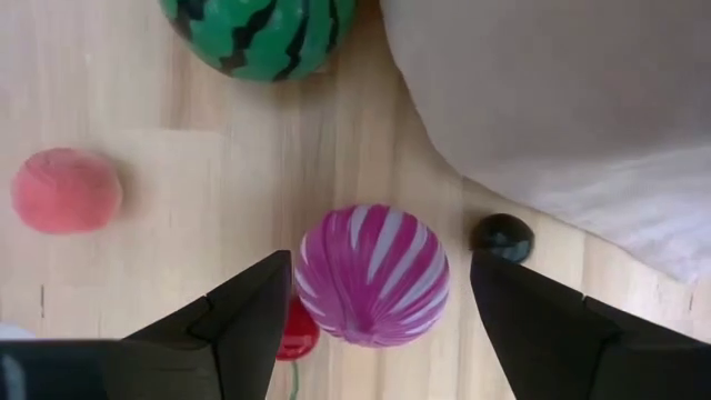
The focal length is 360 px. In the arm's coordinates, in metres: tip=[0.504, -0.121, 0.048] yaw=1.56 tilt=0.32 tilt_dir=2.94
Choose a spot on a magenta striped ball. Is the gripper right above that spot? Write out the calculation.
Magenta striped ball: pixel (373, 267)
Spot straight below the gripper: (387, 261)
Error right in the picture ~ -0.004 m
Error up in the picture ~ -0.002 m
Picture right, in the arm's axes = (cos(yaw), sin(yaw)) = (cos(1.56), sin(1.56)) = (0.011, 1.000)
Picture up, in the arm's axes = (-sin(yaw), cos(yaw)) = (-1.000, 0.011)
Move = error right * picture right + error up * picture up = -0.004 * (0.011, 1.000) + (-0.002) * (-1.000, 0.011) = (0.002, -0.004) m
Target = tip + move = (0.504, -0.121) + (0.002, -0.004) = (0.506, -0.125) m
Distance to move = sqrt(0.002**2 + (-0.004)**2) = 0.004 m
Lined up (within 0.02 m)? 0.004 < 0.02, so yes
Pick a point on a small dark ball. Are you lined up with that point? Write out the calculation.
Small dark ball: pixel (502, 237)
Spot straight below the gripper: (387, 261)
Error right in the picture ~ 0.051 m
Error up in the picture ~ 0.004 m
Picture right, in the arm's axes = (cos(yaw), sin(yaw)) = (cos(1.56), sin(1.56)) = (0.011, 1.000)
Picture up, in the arm's axes = (-sin(yaw), cos(yaw)) = (-1.000, 0.011)
Move = error right * picture right + error up * picture up = 0.051 * (0.011, 1.000) + 0.004 * (-1.000, 0.011) = (-0.003, 0.051) m
Target = tip + move = (0.504, -0.121) + (-0.003, 0.051) = (0.501, -0.070) m
Distance to move = sqrt((-0.003)**2 + 0.051**2) = 0.051 m
Lined up (within 0.02 m)? 0.051 >= 0.02, so no
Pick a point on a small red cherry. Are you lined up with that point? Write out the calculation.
Small red cherry: pixel (300, 339)
Spot straight below the gripper: (387, 261)
Error right in the picture ~ -0.030 m
Error up in the picture ~ -0.035 m
Picture right, in the arm's axes = (cos(yaw), sin(yaw)) = (cos(1.56), sin(1.56)) = (0.011, 1.000)
Picture up, in the arm's axes = (-sin(yaw), cos(yaw)) = (-1.000, 0.011)
Move = error right * picture right + error up * picture up = -0.030 * (0.011, 1.000) + (-0.035) * (-1.000, 0.011) = (0.035, -0.030) m
Target = tip + move = (0.504, -0.121) + (0.035, -0.030) = (0.539, -0.151) m
Distance to move = sqrt(0.035**2 + (-0.030)**2) = 0.046 m
Lined up (within 0.02 m)? 0.046 >= 0.02, so no
